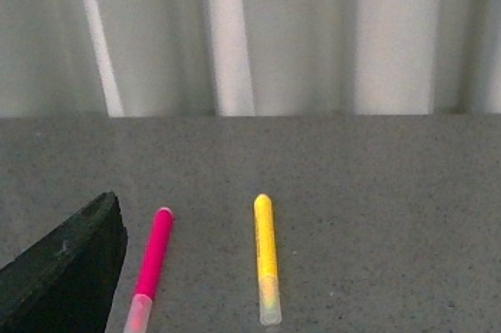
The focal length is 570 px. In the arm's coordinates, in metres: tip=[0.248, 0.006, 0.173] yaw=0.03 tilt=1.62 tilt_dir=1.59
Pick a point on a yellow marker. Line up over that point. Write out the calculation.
Yellow marker: at (267, 274)
Going straight down, the gripper lands: below the image
Error right in the image: about -0.041 m
Error up in the image: about 0.251 m
Image right, in the arm's axes = (cos(yaw), sin(yaw)) = (cos(0.03), sin(0.03)) = (1.000, 0.030)
Image up, in the arm's axes = (-sin(yaw), cos(yaw)) = (-0.030, 1.000)
Move = error right * image right + error up * image up = -0.041 * (1.000, 0.030) + 0.251 * (-0.030, 1.000) = (-0.049, 0.250) m
Goal = tip + move = (0.248, 0.006) + (-0.049, 0.250) = (0.199, 0.256) m
Distance to move = sqrt((-0.049)^2 + 0.250^2) = 0.255 m
Lined up already (within 0.02 m)? 0.255 >= 0.02, so no
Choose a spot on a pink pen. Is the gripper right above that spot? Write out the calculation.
Pink pen: at (144, 299)
Going straight down, the gripper lands: below the image
Error right in the image: about -0.133 m
Error up in the image: about 0.229 m
Image right, in the arm's axes = (cos(yaw), sin(yaw)) = (cos(0.03), sin(0.03)) = (1.000, 0.030)
Image up, in the arm's axes = (-sin(yaw), cos(yaw)) = (-0.030, 1.000)
Move = error right * image right + error up * image up = -0.133 * (1.000, 0.030) + 0.229 * (-0.030, 1.000) = (-0.140, 0.225) m
Goal = tip + move = (0.248, 0.006) + (-0.140, 0.225) = (0.108, 0.231) m
Distance to move = sqrt((-0.140)^2 + 0.225^2) = 0.265 m
Lined up (within 0.02 m)? 0.265 >= 0.02, so no
